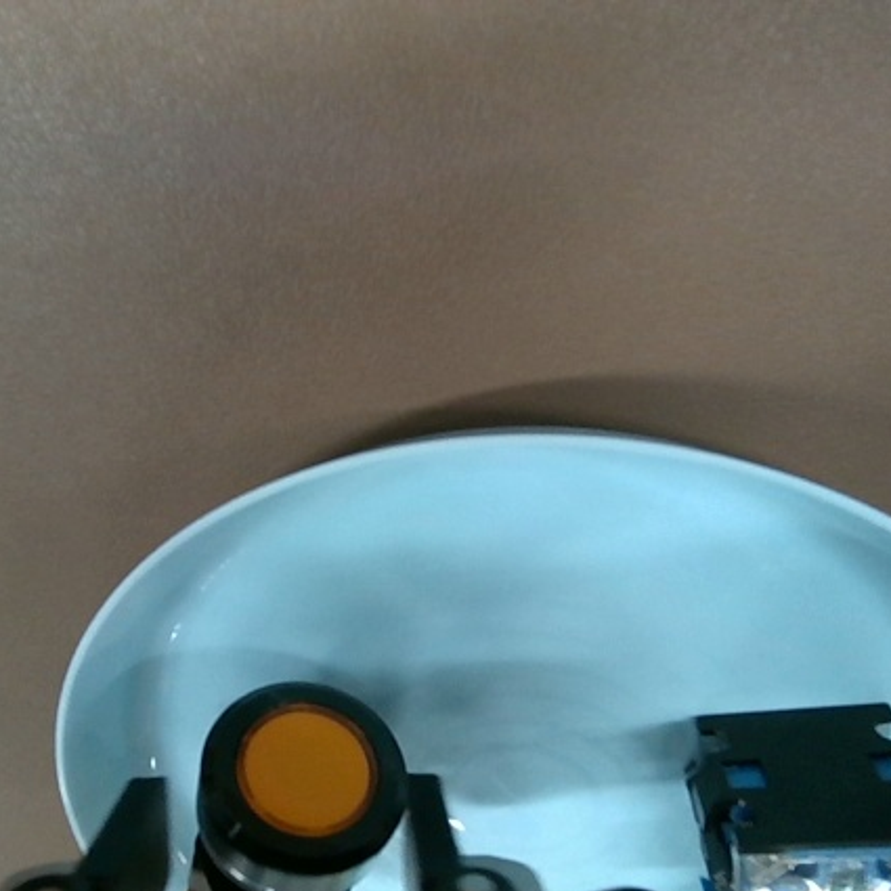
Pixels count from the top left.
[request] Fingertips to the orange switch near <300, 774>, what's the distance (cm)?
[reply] 4.0 centimetres.
